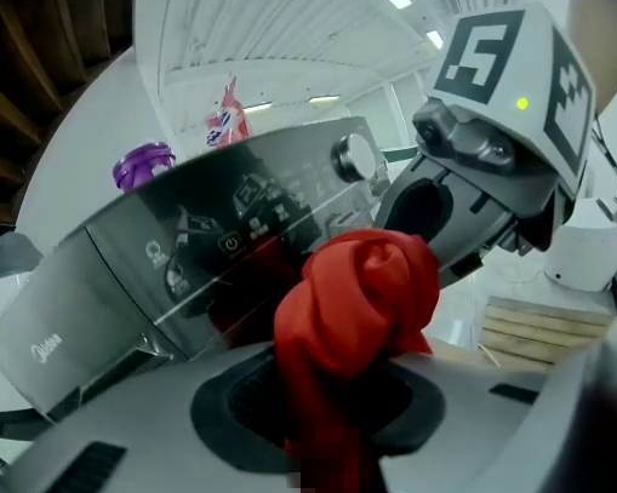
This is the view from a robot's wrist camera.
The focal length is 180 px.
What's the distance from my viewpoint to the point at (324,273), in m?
approximately 0.086 m
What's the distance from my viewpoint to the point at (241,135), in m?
approximately 0.381 m
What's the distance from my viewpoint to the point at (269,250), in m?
approximately 0.158 m
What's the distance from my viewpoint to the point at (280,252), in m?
approximately 0.164 m
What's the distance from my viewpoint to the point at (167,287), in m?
approximately 0.111 m
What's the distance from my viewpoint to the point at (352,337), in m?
approximately 0.071 m
